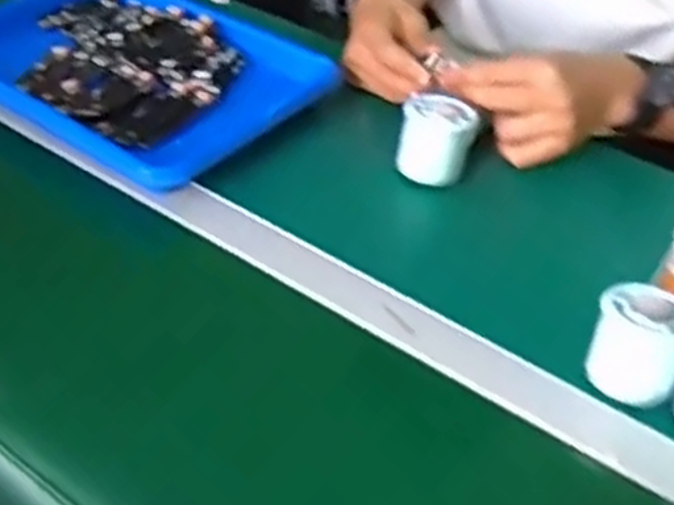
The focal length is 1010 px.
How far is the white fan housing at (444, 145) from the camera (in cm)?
84.9
